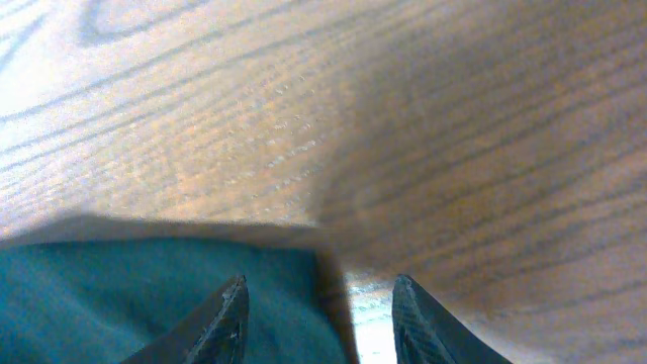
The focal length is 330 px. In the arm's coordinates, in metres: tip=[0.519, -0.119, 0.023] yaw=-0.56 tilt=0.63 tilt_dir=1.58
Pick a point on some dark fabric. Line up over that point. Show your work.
Dark fabric: pixel (95, 297)
Spot straight below the gripper: (350, 279)
Gap right in the picture ≈ -0.122 m
Gap up in the picture ≈ -0.016 m
Picture right, in the arm's axes = (cos(yaw), sin(yaw)) = (cos(-0.56), sin(-0.56)) = (0.847, -0.531)
Picture up, in the arm's axes = (-sin(yaw), cos(yaw)) = (0.531, 0.847)
Move = gap right × picture right + gap up × picture up = -0.122 × (0.847, -0.531) + (-0.016) × (0.531, 0.847) = (-0.112, 0.051) m
Goal = tip + move = (0.519, -0.119) + (-0.112, 0.051) = (0.407, -0.068) m
Length of the move = √((-0.112)² + 0.051²) = 0.123 m
Already lined up (within 0.02 m)? 0.123 ≥ 0.02, so no
